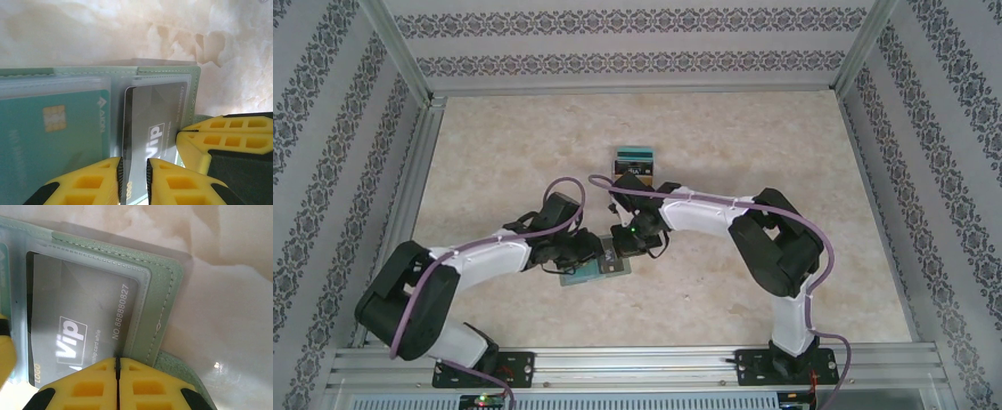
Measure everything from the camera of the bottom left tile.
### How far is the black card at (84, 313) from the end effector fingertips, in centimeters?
3 centimetres

